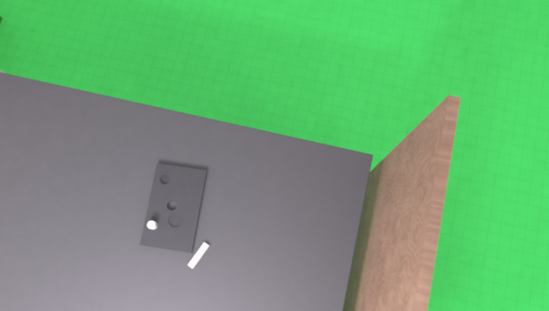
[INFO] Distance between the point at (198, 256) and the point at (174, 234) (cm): 8.2 cm
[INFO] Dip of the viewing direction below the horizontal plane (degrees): 78 deg
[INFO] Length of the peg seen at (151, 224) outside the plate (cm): 2.2 cm
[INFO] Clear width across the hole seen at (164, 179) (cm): 2.6 cm
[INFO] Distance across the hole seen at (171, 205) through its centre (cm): 2.5 cm
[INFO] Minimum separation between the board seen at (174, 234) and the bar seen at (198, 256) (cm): 0.9 cm
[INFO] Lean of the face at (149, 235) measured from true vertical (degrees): 90 deg
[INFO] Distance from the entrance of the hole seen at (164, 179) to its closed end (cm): 0.6 cm
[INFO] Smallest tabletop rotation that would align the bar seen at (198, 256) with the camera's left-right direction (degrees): 55 deg
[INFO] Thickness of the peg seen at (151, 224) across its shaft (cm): 2.0 cm
